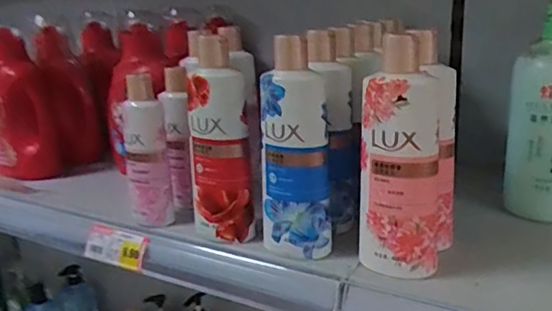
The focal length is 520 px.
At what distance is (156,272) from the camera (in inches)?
23.33

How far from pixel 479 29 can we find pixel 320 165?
38.0 cm

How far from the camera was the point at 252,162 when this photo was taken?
1.757 feet

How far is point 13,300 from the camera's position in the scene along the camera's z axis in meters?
1.518

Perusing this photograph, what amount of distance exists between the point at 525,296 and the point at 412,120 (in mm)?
201

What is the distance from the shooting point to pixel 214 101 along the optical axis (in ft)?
1.680

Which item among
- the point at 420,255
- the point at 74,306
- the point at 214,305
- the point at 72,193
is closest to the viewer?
the point at 420,255

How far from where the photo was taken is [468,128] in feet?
2.509

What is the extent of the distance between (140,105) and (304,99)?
0.663 ft

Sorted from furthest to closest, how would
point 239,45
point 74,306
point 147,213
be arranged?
point 74,306 > point 239,45 > point 147,213

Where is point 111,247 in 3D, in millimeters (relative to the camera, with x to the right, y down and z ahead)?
(-192, 108, 607)

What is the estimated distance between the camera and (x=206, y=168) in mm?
540

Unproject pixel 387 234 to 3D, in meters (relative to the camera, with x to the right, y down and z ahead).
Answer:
(0.099, 0.070, 0.461)

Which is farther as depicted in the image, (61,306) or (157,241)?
(61,306)

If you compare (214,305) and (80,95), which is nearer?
(80,95)

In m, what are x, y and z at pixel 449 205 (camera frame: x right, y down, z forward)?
(0.167, 0.048, 0.502)

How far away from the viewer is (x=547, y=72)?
21.10 inches

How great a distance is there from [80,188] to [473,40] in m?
0.611

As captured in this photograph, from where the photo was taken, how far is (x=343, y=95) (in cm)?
52.5

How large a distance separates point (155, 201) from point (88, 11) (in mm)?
417

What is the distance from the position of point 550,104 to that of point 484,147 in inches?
9.26

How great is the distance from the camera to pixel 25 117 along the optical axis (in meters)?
0.722

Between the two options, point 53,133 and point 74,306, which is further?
point 74,306
